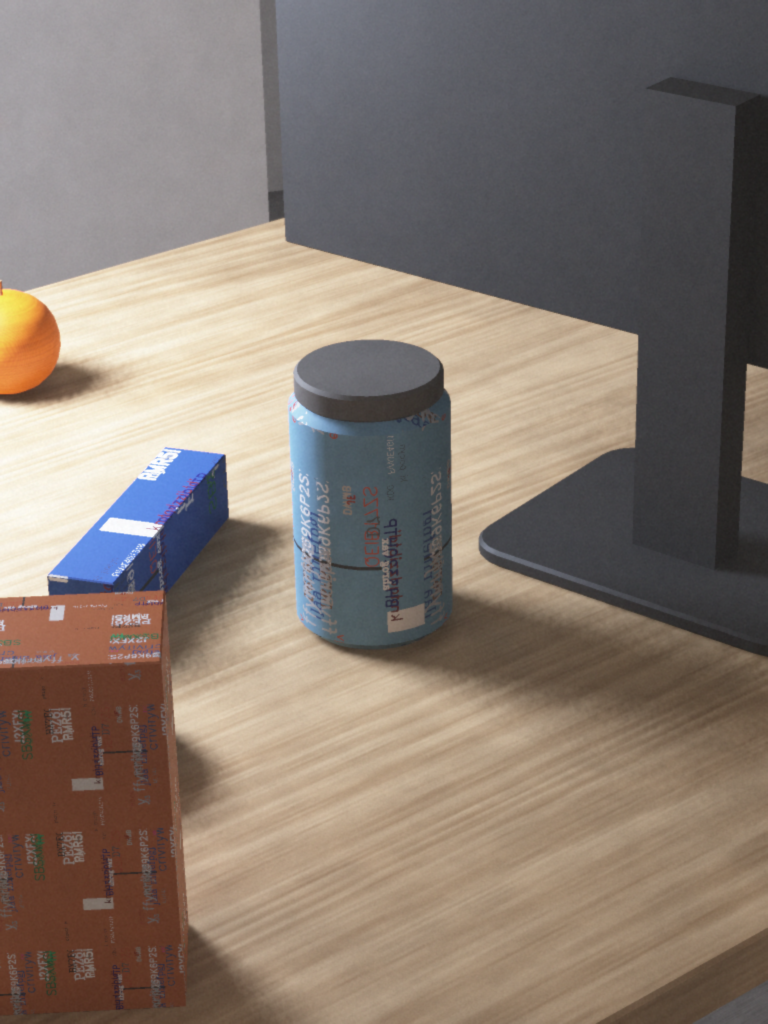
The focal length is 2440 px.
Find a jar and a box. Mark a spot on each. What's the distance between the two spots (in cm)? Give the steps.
Jar: at (371, 493), depth ~ 127.5 cm
Box: at (150, 528), depth ~ 136.4 cm
Gap across the image ~ 12.5 cm
Depth gap = 136.4 - 127.5 = 8.9 cm
Straight-line distance = sqrt(gap across the image**2 + depth gap**2) = sqrt(12.5**2 + 8.9**2) = 15.3 cm
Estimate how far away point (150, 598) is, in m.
1.022
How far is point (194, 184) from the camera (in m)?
3.340
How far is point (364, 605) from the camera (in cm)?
130.5
